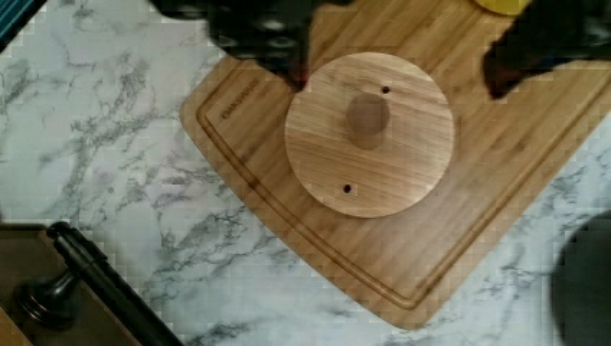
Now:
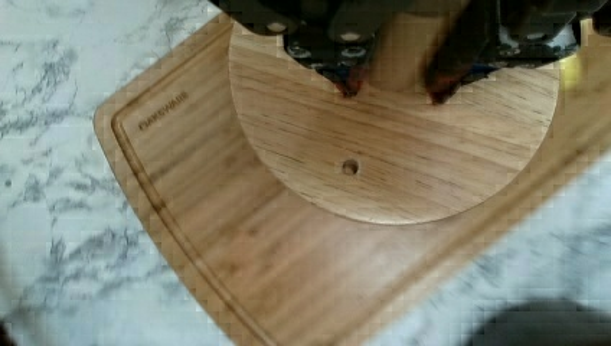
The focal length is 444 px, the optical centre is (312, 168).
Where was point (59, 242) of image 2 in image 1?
[168, 234]
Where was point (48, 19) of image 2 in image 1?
[115, 36]
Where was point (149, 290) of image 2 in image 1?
[258, 262]
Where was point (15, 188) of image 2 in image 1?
[117, 193]
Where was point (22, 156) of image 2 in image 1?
[118, 163]
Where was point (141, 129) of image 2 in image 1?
[224, 117]
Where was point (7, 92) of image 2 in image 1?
[93, 109]
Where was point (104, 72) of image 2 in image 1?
[177, 75]
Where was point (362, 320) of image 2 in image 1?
[459, 253]
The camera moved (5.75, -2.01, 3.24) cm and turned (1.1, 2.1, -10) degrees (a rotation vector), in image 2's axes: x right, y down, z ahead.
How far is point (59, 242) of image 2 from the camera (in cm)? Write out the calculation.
In image 1: (168, 234)
Lens distortion: small
With the camera's turn undone = (168, 234) rotated by (-1.1, -2.1, 10) degrees = (139, 216)
Shift in x = 139 - 59 = 80 px
Pixels from centre = 139 - 312 = -173 px
Depth = (focal length × move right - pixels from centre × move ahead) / shift = (444 × 5.75 - (-173) × 3.24) / 80 = (2553 - (-560.52)) / 80 = 3113.52 / 80 = 38.9 cm
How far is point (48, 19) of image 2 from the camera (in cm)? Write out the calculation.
In image 1: (115, 36)
Lens distortion: small
With the camera's turn undone = (115, 36) rotated by (-1.1, -2.1, 10) degrees = (122, 9)
Shift in x = 122 - 48 = 74 px
Pixels from centre = 122 - 312 = -190 px
Depth = (focal length × move right - pixels from centre × move ahead) / shift = (444 × 5.75 - (-190) × 3.24) / 74 = (2553 - (-615.6)) / 74 = 3168.6 / 74 = 42.8 cm
